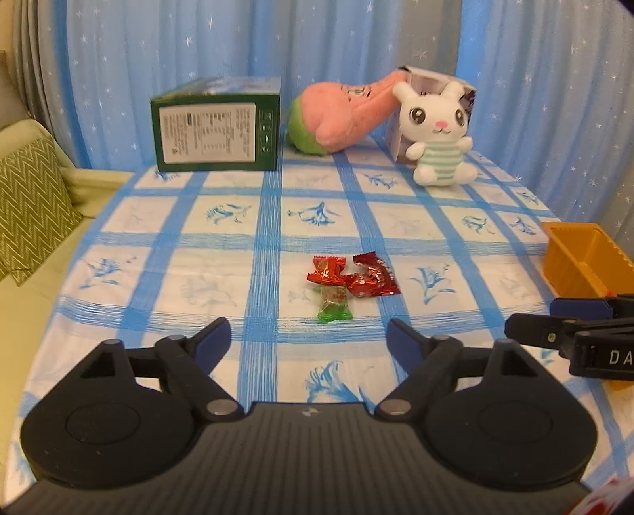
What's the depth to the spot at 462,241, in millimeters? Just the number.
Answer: 367
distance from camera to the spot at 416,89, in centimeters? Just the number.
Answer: 45.8
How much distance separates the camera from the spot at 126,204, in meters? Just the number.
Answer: 0.368
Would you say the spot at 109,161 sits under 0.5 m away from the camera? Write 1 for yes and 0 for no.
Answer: 0
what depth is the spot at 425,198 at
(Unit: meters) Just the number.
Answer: 0.446
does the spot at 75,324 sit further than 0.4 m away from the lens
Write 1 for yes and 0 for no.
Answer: 0
